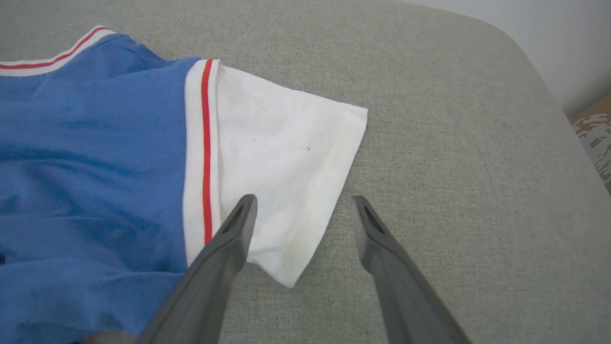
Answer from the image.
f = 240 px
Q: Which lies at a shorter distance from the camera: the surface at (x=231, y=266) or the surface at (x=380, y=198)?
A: the surface at (x=231, y=266)
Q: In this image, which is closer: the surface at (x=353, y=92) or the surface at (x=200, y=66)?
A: the surface at (x=200, y=66)
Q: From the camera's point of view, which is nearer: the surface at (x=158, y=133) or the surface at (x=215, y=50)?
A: the surface at (x=158, y=133)
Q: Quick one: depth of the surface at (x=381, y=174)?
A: 17.4 cm
